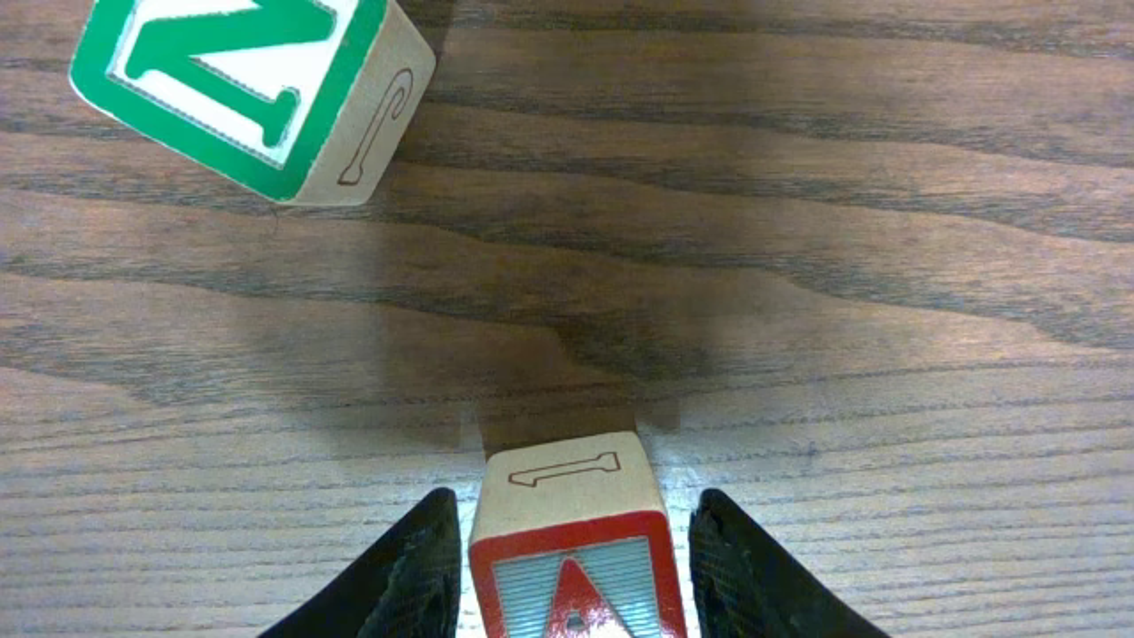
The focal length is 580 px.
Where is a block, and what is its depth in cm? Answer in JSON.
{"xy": [573, 566], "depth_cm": 8.2}
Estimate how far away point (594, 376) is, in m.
0.109
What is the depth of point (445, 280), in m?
0.104
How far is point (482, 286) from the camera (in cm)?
10.5
